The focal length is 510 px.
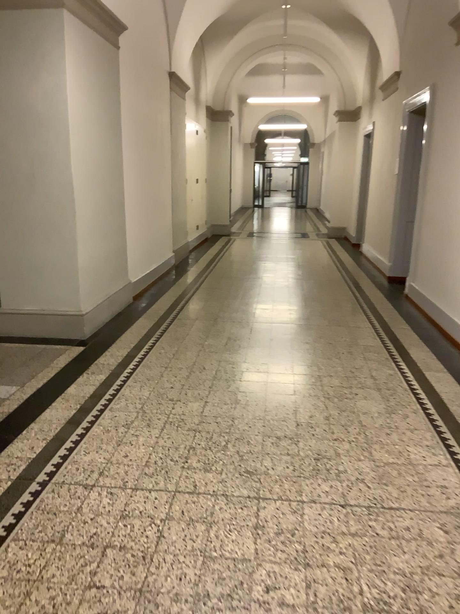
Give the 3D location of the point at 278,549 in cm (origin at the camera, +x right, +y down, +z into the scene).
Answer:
(20, 101, 208)

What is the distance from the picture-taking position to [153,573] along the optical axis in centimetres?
195

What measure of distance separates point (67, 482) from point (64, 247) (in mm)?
2533

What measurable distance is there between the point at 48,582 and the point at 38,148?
11.6ft

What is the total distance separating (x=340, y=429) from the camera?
10.1 feet

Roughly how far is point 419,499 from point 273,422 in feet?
3.25

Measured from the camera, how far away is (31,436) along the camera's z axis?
2.93m

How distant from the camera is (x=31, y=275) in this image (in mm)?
4633

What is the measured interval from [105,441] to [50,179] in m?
2.52

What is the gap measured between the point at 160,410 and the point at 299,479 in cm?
111

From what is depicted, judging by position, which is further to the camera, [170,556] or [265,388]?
[265,388]

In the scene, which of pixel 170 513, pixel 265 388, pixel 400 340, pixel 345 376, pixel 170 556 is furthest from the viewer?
pixel 400 340

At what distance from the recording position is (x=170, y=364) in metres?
4.09

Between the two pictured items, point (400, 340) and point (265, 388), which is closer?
point (265, 388)

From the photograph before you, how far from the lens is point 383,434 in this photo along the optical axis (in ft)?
9.98

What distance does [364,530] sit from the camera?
220cm

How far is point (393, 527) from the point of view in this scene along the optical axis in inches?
87.4

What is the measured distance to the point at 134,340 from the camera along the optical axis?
4684 millimetres

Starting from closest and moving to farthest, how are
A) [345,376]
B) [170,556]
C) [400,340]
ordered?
[170,556], [345,376], [400,340]

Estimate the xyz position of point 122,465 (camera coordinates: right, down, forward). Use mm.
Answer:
(-554, 855, 2658)

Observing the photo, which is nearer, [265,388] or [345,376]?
[265,388]

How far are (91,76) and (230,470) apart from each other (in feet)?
12.5

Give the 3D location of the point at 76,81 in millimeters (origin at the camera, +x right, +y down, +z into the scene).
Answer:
(-1331, -1907, 4477)
